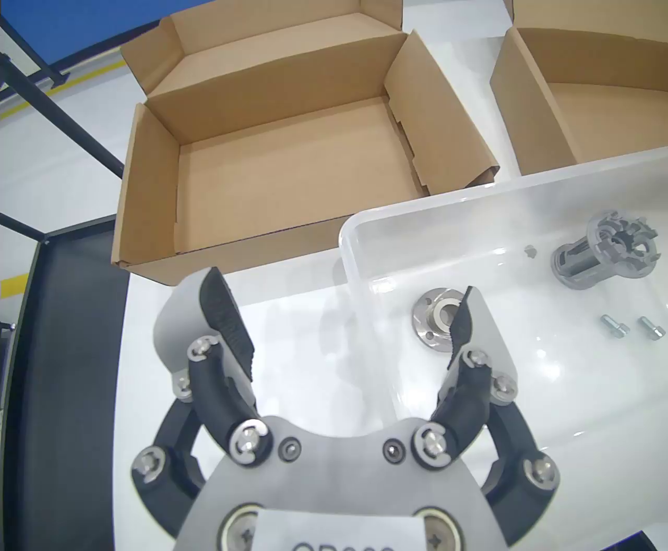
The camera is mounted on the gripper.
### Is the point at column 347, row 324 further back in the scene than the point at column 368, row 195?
No.

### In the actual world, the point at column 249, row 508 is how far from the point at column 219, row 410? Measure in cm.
2.6 centimetres.

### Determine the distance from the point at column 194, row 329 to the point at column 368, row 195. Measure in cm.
23.1 centimetres.

